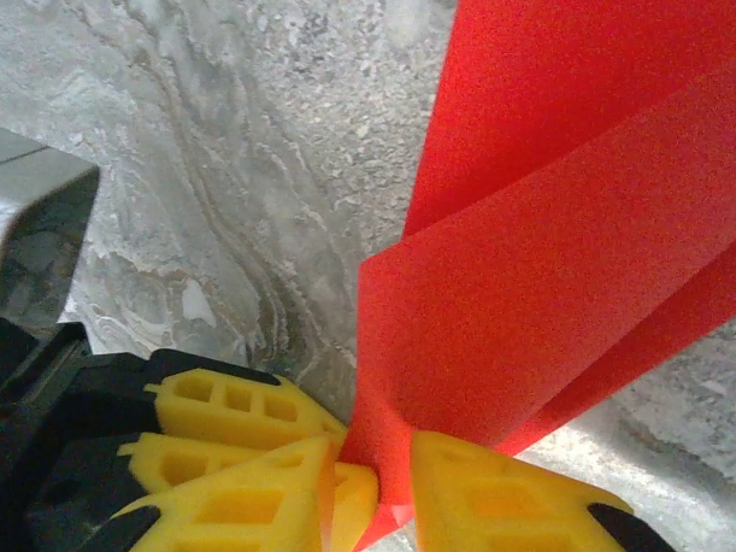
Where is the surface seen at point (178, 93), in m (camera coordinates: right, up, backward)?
(-0.064, 0.062, -0.160)

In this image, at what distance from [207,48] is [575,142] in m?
0.116

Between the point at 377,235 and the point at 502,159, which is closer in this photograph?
the point at 502,159

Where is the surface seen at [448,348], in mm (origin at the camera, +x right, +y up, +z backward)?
(17, -16, -101)

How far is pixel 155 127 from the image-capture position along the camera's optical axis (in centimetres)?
17.2

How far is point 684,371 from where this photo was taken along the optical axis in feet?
0.276

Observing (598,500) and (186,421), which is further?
(186,421)

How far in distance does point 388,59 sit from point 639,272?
7.0 centimetres

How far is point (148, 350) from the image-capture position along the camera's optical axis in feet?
0.704

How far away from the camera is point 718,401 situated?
82 mm

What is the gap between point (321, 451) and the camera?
8.1 cm

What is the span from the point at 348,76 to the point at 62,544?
4.65 inches

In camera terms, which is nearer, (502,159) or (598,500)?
(598,500)

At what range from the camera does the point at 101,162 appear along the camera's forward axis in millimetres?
205

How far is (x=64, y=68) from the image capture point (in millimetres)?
208

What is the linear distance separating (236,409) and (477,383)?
74 millimetres

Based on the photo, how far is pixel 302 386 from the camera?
0.497ft

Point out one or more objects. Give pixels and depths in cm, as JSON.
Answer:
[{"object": "paper", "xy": [560, 229], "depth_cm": 8.5}]
